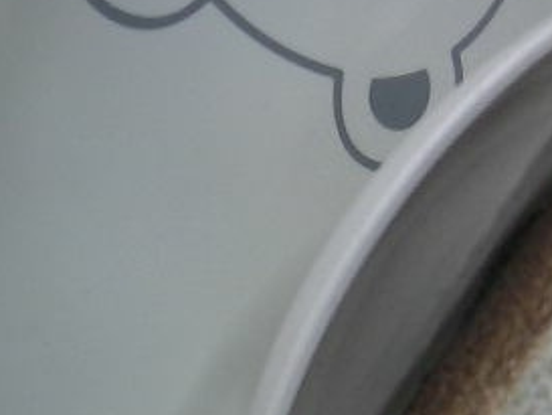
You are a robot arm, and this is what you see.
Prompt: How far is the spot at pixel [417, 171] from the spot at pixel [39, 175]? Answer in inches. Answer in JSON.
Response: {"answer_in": 2.5}

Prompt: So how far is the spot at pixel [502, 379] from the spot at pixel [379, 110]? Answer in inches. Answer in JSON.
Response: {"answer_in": 2.3}

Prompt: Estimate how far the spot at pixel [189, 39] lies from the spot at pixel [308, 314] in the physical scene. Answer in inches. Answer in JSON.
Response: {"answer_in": 2.1}

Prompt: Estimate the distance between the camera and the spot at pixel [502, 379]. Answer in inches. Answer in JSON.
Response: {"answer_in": 6.5}

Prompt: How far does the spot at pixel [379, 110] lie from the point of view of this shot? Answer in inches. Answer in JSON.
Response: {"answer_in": 7.5}

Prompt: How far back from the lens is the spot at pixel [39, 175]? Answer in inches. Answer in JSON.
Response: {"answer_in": 6.2}

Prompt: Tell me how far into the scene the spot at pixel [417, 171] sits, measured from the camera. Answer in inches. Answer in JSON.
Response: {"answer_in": 6.4}

